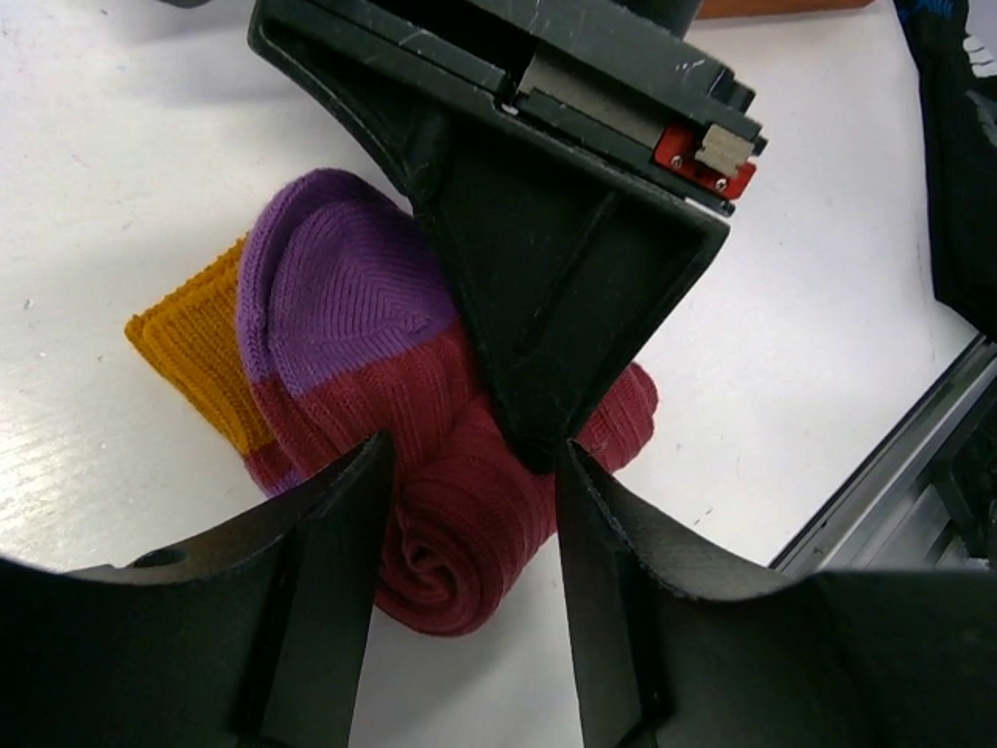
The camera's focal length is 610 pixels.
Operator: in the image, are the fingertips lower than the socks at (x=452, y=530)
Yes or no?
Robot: no
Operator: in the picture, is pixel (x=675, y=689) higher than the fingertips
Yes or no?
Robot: no
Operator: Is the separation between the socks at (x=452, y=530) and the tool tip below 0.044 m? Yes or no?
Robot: yes
